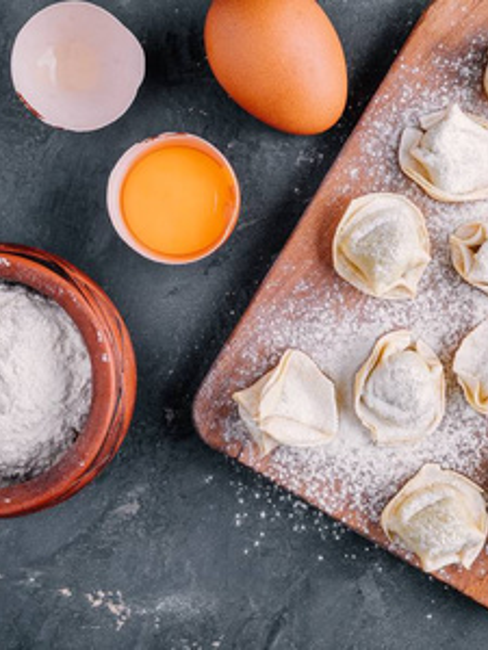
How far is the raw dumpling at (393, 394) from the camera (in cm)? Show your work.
Edges: (399, 329), (399, 444)
True span ≈ 3.9 cm
Span in the image = 444 − 329 = 115 px
Focal length ≈ 1400 px
Distance = focal length × true span ÷ span in the image = 1400 × 3.9 ÷ 115 = 47.5 cm
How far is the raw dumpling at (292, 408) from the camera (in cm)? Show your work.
Edges: (283, 352), (331, 441)
True span ≈ 3.4 cm
Span in the image = √((331 − 283)² + (441 − 352)²) = 101 px
Distance = focal length × true span ÷ span in the image = 1400 × 3.4 ÷ 101 = 47.1 cm
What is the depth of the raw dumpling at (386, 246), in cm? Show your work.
Edges: (380, 192), (380, 298)
True span ≈ 3.6 cm
Span in the image = 298 − 192 = 106 px
Distance = focal length × true span ÷ span in the image = 1400 × 3.6 ÷ 106 = 47.5 cm
